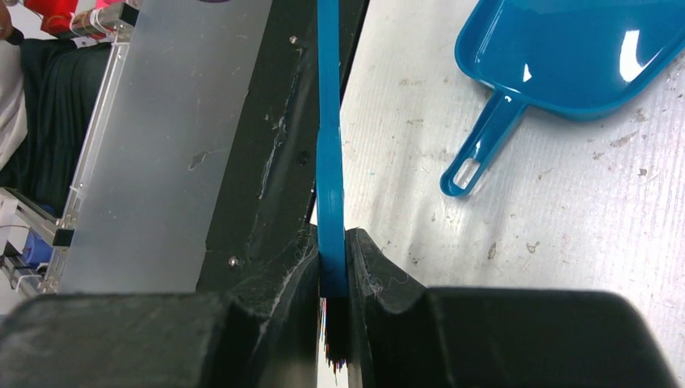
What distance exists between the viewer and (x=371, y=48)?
0.318 metres

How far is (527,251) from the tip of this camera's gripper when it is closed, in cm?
14.0

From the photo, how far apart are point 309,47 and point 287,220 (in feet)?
0.585

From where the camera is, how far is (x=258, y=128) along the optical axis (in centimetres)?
38.2

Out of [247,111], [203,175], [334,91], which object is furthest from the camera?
[203,175]

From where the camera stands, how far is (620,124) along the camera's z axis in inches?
7.99

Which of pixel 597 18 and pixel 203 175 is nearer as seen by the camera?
pixel 597 18

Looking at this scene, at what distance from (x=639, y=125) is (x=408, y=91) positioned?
6.02 inches

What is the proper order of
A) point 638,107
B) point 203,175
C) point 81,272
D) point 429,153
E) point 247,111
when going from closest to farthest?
point 638,107
point 429,153
point 247,111
point 203,175
point 81,272

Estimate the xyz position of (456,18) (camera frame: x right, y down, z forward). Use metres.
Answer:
(0.092, -0.138, 0.275)

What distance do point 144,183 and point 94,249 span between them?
16.7 centimetres

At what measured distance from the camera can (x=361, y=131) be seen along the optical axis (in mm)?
307

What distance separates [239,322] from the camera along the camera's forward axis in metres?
0.041

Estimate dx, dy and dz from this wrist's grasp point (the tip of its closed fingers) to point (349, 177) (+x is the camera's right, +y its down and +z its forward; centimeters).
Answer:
(1.1, -3.2, 15.7)

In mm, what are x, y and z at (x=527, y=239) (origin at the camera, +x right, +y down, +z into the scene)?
(118, 29, 220)

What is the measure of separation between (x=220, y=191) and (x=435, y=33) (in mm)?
276

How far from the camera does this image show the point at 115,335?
3.1cm

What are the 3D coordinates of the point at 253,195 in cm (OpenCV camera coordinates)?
(-9.1, 0.2, 36.8)

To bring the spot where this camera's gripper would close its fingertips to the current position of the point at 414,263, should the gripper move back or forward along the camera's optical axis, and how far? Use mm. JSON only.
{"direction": "forward", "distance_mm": 109}

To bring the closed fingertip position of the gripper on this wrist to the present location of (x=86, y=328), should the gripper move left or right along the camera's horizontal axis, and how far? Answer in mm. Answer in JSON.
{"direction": "left", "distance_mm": 20}

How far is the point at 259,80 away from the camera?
1.299 ft

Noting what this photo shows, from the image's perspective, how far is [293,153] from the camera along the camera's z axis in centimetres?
34.8

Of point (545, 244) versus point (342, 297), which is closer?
point (342, 297)

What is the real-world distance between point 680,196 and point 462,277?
0.124 metres

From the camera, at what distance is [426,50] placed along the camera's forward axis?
0.285 meters

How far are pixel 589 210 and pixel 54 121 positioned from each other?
1.144m
